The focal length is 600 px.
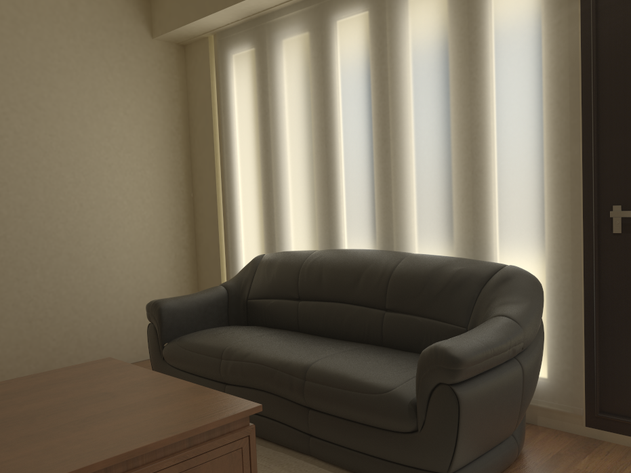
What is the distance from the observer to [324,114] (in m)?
4.04

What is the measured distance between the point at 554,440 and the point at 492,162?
56.8 inches

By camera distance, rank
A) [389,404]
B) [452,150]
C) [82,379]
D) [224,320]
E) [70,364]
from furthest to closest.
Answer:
[70,364], [224,320], [452,150], [82,379], [389,404]

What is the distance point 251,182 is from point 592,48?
2.60 meters

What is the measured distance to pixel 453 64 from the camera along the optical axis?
3.32 metres

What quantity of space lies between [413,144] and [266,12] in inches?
64.0

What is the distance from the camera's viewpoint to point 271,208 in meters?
4.48

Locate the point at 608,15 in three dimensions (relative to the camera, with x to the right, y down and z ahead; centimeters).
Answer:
(136, -102, 278)

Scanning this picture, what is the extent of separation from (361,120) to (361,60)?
14.5 inches

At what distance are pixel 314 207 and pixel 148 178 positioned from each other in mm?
1570

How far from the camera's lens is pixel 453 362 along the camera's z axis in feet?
7.39

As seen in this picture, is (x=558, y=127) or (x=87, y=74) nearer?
(x=558, y=127)

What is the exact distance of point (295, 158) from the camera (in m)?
4.26

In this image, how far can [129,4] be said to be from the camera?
479 cm

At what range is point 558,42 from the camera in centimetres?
290

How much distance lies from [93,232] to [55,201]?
0.36 meters

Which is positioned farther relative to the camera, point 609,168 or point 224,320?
point 224,320

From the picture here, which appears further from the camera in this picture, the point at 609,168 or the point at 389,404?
the point at 609,168

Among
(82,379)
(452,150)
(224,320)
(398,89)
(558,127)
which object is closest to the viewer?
(82,379)

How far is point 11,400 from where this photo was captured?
7.87 feet

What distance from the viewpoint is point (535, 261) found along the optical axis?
306cm

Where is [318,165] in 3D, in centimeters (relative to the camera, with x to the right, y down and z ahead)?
(2, -49, 410)

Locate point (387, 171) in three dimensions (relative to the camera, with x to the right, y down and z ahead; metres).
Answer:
(0.44, -0.40, 3.69)
